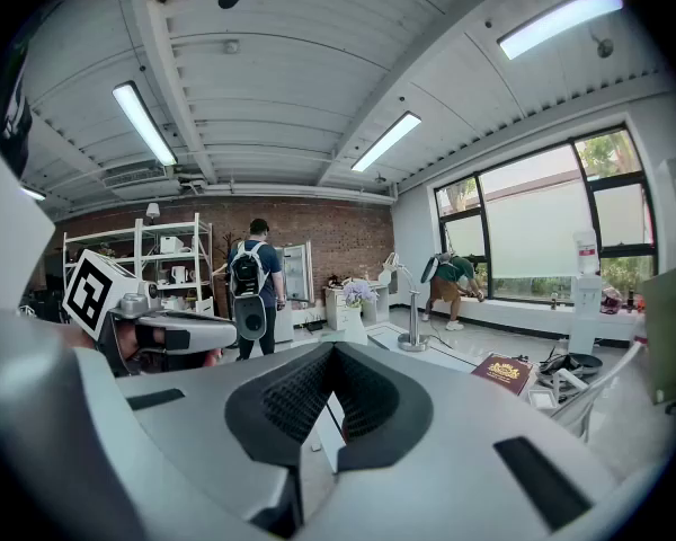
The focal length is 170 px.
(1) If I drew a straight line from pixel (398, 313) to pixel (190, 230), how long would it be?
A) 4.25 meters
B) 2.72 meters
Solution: A
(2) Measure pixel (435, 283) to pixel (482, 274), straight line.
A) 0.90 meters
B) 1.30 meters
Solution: A
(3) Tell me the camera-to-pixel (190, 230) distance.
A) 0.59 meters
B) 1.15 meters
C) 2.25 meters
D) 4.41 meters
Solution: C
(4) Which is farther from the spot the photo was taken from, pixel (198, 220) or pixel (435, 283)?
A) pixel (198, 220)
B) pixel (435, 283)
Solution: B
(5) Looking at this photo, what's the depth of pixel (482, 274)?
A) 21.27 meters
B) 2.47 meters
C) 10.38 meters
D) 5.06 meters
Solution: B
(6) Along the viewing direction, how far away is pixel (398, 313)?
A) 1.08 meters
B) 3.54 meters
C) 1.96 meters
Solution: B
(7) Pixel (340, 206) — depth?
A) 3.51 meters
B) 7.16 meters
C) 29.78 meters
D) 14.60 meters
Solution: A
